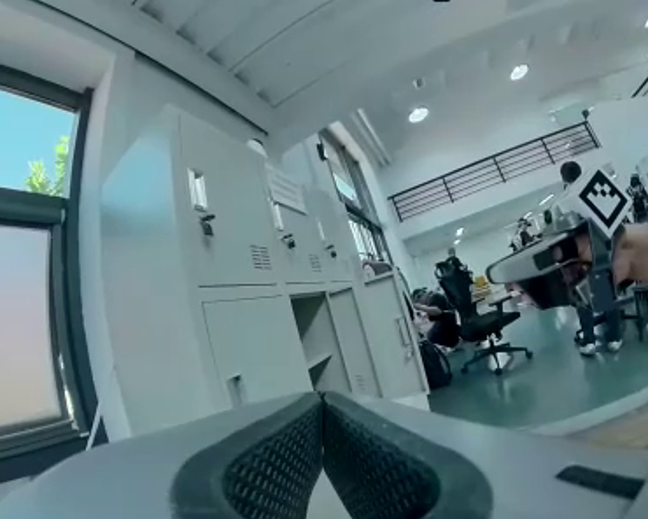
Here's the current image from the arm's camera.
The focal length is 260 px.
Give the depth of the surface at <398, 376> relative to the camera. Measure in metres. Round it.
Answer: Roughly 0.9 metres from the viewpoint.
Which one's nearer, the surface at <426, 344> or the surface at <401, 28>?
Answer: I'd say the surface at <401, 28>.
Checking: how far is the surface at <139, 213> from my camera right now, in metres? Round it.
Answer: Estimated at 0.6 metres.
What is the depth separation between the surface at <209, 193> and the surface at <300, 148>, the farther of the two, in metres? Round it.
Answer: About 2.0 metres further away.
